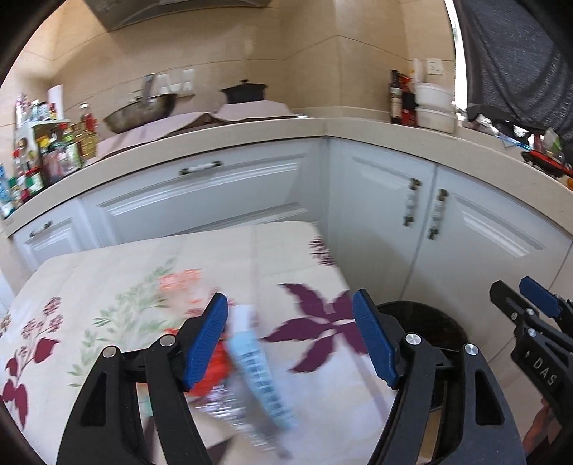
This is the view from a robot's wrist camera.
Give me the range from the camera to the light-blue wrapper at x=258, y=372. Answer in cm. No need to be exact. about 14 centimeters
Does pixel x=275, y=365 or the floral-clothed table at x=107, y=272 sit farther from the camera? the floral-clothed table at x=107, y=272
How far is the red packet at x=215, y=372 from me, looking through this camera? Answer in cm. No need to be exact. about 13 centimeters
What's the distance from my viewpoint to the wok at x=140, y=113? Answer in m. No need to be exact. about 0.52 meters
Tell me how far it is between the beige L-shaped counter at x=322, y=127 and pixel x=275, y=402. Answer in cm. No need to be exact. about 71 centimeters
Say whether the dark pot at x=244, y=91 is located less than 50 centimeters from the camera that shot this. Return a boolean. false
